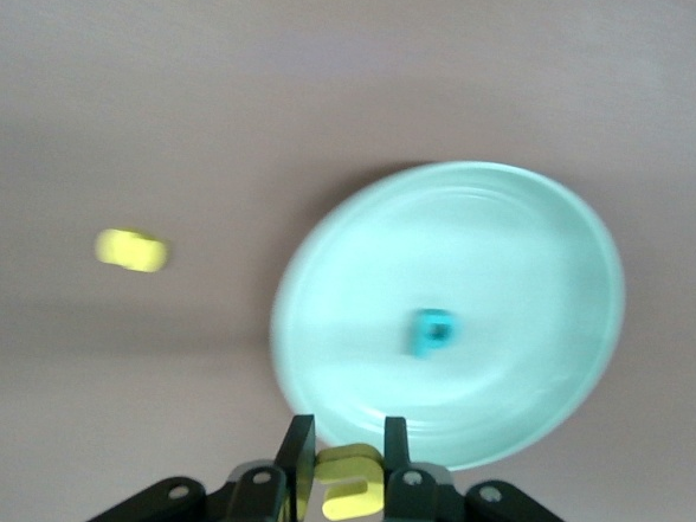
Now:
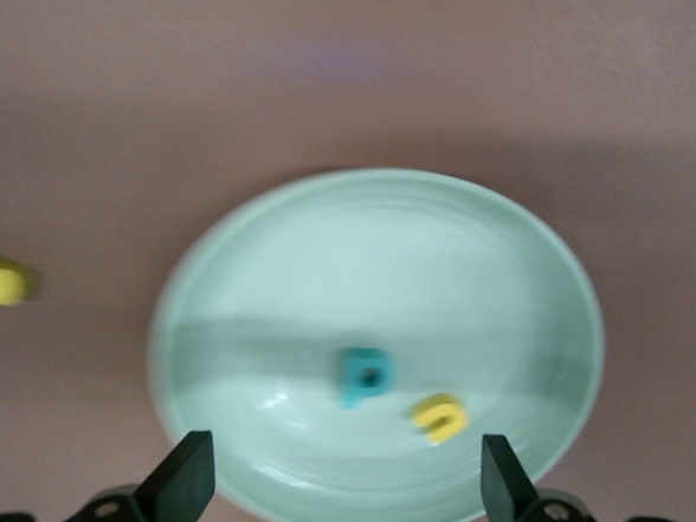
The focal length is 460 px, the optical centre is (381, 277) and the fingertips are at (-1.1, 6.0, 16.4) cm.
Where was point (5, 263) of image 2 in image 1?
[151, 236]
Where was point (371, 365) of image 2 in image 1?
[439, 321]
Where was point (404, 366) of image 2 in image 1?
[464, 325]
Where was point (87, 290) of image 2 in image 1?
[214, 260]
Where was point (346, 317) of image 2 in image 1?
[423, 282]
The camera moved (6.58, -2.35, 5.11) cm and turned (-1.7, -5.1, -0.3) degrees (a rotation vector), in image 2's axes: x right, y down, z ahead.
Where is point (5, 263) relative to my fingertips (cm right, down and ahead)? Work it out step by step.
Match in image 1: (151, 236)
Lens distortion: small
Without the rotation = (151, 236) rotated by (1.7, 5.1, 0.3) degrees = (200, 223)
Disparity in x = 200 - 5 = 195 px
Pixels from centre = 200 - 381 = -181 px
Depth = (focal length × move right - pixels from centre × move ahead) / disparity = (460 × 6.58 - (-181) × 5.11) / 195 = (3026.8 - (-924.91)) / 195 = 3951.71 / 195 = 20.3 cm
Right of the camera ≈ -16.8 cm
Down from the camera ≈ -0.6 cm
From the fingertips = (right, down, depth) - fingertips = (-16.8, -0.6, 20.3) - (-1.1, 6.0, 16.4) = (-15.7, -6.6, 3.9) cm
Between the fingers? no
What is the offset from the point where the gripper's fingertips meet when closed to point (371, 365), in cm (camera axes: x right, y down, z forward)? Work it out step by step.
Match in image 1: (439, 321)
Lens distortion: small
Without the rotation = (439, 321) rotated by (1.7, 5.1, 0.3) degrees = (481, 308)
Disparity in x = 481 - 371 = 110 px
Pixels from centre = 481 - 381 = 100 px
Depth = (focal length × move right - pixels from centre × move ahead) / disparity = (460 × 6.58 - 100 × 5.11) / 110 = (3026.8 - 511) / 110 = 2515.8 / 110 = 22.9 cm
Right of the camera = (x - centre x) × depth / focal length = (371 - 381) × 22.9 / 460 = -0.5 cm
Down from the camera = (y - centre y) × depth / focal length = (365 - 277) × 22.9 / 460 = 4.4 cm
From the fingertips = (right, down, depth) - fingertips = (-0.5, 4.4, 22.9) - (-1.1, 6.0, 16.4) = (0.6, -1.6, 6.5) cm
Between the fingers? no
